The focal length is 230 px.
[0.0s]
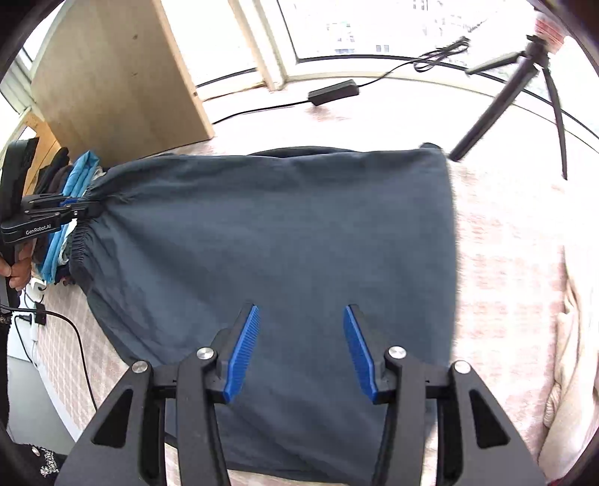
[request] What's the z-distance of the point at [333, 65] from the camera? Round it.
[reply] Somewhere near 11 inches.
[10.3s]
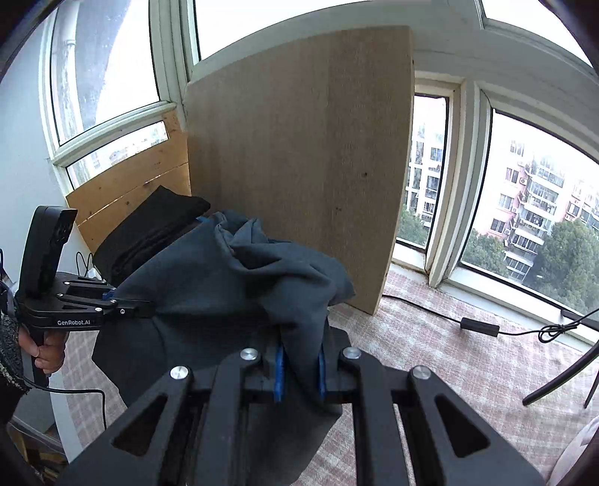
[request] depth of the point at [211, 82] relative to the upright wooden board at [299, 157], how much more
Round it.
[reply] That's about 2 inches.
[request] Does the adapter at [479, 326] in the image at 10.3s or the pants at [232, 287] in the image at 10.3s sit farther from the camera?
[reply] The more distant is the adapter.
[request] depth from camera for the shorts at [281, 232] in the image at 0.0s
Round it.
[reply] 8 inches from the camera.
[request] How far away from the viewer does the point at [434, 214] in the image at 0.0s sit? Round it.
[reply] Maybe 7 inches.
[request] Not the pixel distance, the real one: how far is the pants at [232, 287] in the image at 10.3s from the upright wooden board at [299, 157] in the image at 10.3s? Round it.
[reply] About 9 inches apart.
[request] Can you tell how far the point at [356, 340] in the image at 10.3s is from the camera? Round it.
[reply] Maybe 12 inches.
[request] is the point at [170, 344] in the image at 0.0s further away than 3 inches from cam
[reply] yes
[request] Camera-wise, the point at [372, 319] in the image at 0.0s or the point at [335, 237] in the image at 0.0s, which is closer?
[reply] The point at [372, 319] in the image at 0.0s is closest.
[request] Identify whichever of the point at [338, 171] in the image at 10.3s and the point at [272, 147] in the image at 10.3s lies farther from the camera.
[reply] The point at [272, 147] in the image at 10.3s is farther.
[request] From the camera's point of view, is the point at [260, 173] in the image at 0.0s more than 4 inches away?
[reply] yes
